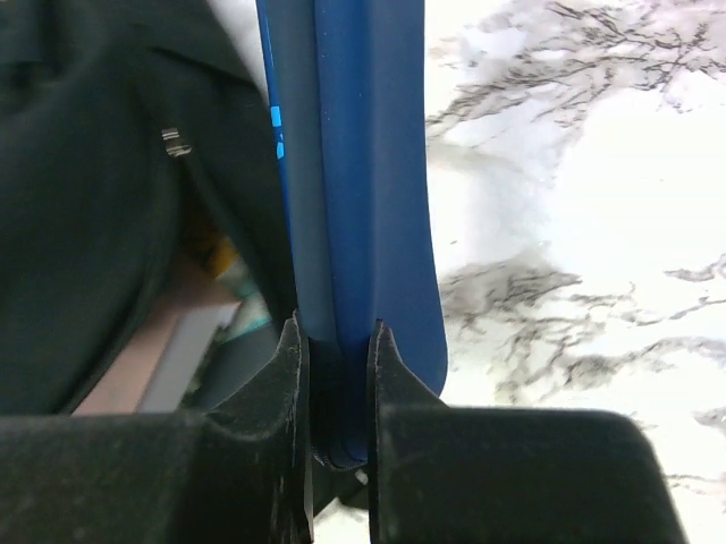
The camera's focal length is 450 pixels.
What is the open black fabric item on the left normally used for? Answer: It is normally used for holding and carrying things.
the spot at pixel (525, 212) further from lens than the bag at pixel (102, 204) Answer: Yes.
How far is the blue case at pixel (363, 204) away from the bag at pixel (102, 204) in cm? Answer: About 14.7 centimeters apart.
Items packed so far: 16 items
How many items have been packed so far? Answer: So far, 16 items have been packed.
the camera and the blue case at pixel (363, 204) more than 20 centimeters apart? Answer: No.
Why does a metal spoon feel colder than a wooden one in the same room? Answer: Metal conducts heat away from your hand faster than wood does.
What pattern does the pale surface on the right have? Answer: Grey marble-like veins on white
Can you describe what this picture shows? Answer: A black gripper holds a dark blue object above a white marble-patterned surface, next to an open black fabric bag with things inside.
